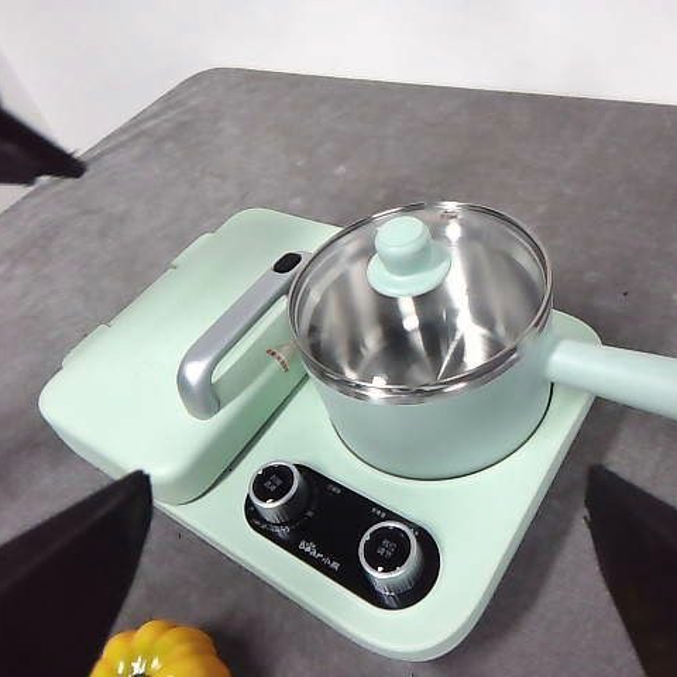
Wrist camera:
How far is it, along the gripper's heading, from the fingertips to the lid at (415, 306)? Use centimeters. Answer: 23.4 cm
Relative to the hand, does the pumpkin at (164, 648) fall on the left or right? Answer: Left
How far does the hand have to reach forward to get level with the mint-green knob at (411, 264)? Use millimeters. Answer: 238 mm
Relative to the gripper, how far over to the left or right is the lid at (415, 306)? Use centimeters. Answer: 2.6 cm to the right
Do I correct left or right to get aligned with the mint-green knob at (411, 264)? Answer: Right
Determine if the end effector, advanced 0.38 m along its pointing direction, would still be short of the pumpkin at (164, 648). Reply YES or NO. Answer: NO
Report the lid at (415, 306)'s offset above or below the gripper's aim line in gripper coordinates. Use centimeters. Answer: 4.1 cm down
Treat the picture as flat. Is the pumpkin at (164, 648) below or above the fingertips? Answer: Below
